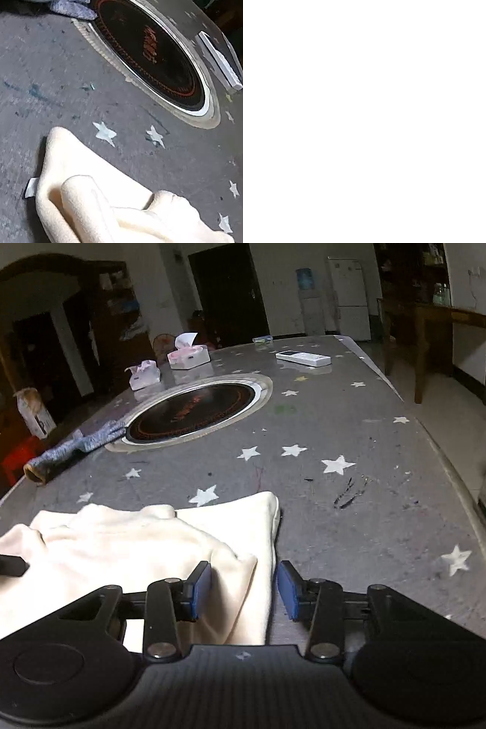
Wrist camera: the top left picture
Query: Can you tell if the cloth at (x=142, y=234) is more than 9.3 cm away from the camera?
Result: Yes
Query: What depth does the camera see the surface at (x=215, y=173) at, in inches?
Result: 14.0 in
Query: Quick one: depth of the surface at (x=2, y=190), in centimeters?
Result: 16.1 cm
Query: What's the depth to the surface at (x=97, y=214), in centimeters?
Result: 13.9 cm
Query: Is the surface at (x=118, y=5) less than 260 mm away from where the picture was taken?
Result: No
